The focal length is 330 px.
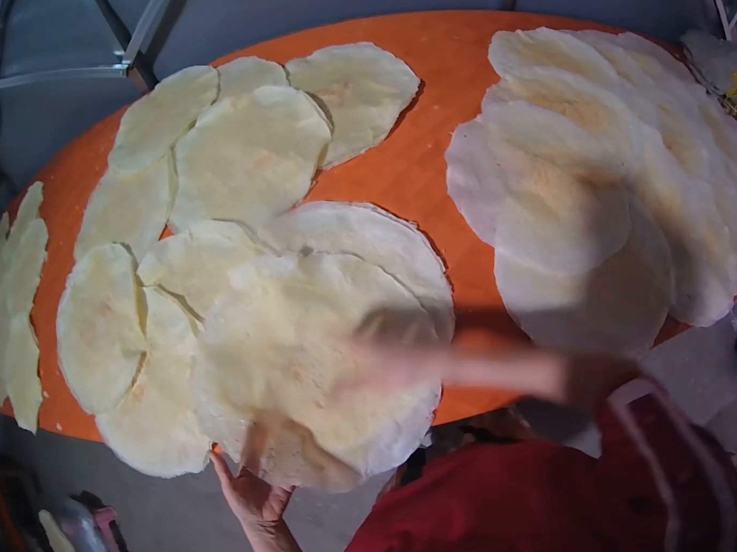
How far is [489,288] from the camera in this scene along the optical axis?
47.0 cm

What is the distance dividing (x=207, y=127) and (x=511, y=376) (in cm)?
73.4

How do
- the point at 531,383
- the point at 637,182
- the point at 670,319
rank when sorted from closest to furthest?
1. the point at 531,383
2. the point at 670,319
3. the point at 637,182

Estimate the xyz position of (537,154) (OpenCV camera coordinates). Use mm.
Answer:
(308, -228, 526)

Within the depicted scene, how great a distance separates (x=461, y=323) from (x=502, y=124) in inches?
15.49

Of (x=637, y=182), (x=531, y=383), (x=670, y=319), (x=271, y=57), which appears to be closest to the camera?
(x=531, y=383)

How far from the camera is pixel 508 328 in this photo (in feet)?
1.47

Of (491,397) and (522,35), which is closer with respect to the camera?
(491,397)

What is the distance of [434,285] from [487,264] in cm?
9.0

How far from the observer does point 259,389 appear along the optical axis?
0.44 metres

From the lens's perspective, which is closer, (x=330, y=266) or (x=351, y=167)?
(x=330, y=266)

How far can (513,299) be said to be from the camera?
0.46 metres

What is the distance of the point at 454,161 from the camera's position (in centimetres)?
53.7

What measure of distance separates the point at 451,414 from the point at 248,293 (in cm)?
35.1

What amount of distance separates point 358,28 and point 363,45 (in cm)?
11.9

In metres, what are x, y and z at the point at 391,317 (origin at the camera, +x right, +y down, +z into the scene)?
(0.033, 0.060, 0.477)

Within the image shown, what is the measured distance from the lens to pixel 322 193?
557 millimetres

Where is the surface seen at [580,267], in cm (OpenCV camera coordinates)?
(34.2, -1.2, 45.8)

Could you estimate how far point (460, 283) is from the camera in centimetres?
47.7

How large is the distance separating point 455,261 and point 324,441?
12.93 inches

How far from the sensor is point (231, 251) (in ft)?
1.75

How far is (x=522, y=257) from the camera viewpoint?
0.47 metres

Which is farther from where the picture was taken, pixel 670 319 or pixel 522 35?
pixel 522 35
